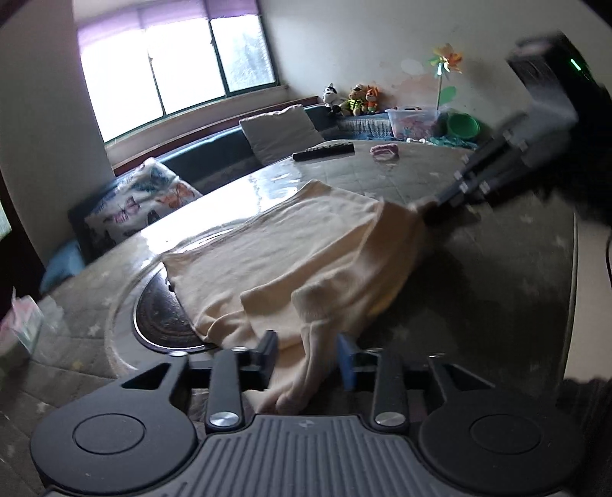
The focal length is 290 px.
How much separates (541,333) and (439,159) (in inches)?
18.05

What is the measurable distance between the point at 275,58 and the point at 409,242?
11.070ft

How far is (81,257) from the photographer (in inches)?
45.30

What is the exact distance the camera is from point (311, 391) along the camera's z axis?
0.16m

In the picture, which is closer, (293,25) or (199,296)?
(199,296)

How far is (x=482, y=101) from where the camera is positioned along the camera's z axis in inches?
55.97

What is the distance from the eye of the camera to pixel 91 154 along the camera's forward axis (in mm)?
1352

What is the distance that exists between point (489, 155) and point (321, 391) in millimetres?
234

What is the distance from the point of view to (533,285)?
196mm

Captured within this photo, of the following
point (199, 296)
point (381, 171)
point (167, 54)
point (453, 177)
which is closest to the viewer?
point (199, 296)

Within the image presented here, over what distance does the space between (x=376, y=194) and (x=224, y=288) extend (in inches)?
10.28

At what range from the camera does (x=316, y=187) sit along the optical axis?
0.45m

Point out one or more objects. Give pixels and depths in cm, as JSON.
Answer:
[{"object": "black remote", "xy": [323, 151], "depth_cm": 68.8}, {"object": "cream garment", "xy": [291, 245], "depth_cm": 34.0}]

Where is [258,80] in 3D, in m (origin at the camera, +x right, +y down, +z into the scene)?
(-0.554, -2.080, 2.616)

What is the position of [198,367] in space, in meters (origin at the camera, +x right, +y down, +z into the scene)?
(-0.039, 0.035, 0.091)

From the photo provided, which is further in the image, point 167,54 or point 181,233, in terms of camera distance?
point 167,54

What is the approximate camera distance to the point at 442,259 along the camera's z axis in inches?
10.13

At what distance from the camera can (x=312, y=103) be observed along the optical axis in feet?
8.31
